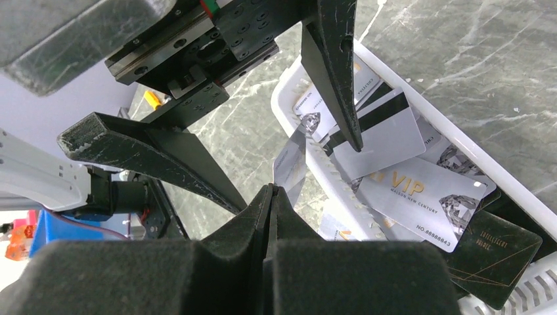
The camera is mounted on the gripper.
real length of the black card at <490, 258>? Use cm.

5.3 cm.

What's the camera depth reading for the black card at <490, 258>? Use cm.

18.5 cm.

